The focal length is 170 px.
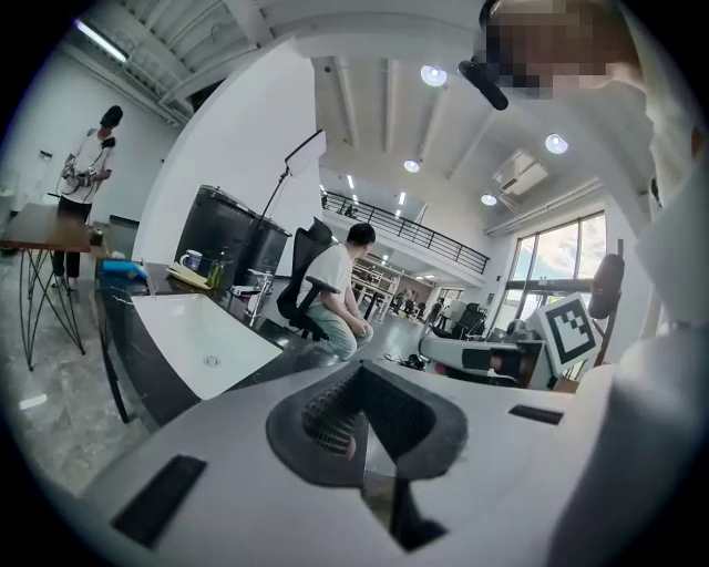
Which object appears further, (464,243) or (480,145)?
(464,243)

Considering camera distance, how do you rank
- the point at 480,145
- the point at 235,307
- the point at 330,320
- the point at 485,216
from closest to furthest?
the point at 235,307 < the point at 330,320 < the point at 480,145 < the point at 485,216

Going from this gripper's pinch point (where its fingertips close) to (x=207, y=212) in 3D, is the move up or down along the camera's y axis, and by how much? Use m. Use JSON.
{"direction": "up", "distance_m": 0.619}

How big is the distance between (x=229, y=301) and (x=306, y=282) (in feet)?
2.011

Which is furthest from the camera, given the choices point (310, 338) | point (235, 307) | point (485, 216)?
point (485, 216)

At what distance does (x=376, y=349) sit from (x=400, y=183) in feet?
19.632

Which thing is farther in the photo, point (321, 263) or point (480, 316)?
point (480, 316)

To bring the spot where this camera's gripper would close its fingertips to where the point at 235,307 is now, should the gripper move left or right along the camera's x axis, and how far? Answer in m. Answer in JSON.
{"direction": "left", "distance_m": 0.488}

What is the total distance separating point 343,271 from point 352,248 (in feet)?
0.685

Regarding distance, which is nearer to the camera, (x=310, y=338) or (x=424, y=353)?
(x=424, y=353)

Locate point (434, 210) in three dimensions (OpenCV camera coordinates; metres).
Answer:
(3.073, -2.730, 5.854)

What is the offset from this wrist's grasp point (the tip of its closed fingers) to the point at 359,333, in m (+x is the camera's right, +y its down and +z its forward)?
(0.019, 0.322, 1.040)

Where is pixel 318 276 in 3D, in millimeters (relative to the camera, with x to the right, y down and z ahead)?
(-248, -32, 1098)

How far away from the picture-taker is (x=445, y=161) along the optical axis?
455.5 cm

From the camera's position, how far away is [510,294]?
4.418 meters

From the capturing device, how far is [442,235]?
5.832m

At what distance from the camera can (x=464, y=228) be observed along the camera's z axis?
5.754 m

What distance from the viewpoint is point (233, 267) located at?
1.457m

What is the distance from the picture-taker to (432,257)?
5.828 m

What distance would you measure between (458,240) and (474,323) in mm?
4543

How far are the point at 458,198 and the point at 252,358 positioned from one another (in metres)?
7.325

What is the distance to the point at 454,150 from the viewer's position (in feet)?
13.239

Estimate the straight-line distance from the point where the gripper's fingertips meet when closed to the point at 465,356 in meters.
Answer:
0.109

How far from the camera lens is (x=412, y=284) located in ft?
21.691

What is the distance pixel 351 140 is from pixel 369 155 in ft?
2.838

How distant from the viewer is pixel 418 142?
4.389 metres

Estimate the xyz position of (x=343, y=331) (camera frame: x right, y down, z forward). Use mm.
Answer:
(-73, 318, 1016)
